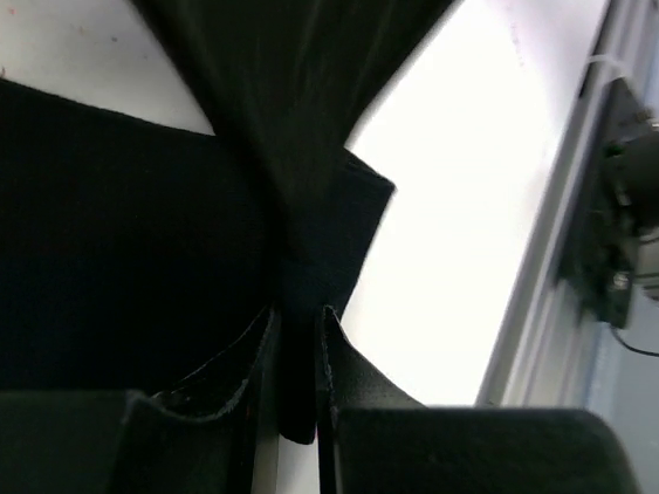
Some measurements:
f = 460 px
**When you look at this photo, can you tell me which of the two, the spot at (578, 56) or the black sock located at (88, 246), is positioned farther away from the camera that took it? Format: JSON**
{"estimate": "spot at (578, 56)"}

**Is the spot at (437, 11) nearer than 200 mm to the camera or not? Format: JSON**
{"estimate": true}

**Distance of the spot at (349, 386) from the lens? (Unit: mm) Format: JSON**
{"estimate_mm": 81}

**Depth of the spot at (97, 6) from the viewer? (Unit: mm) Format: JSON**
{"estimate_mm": 145}

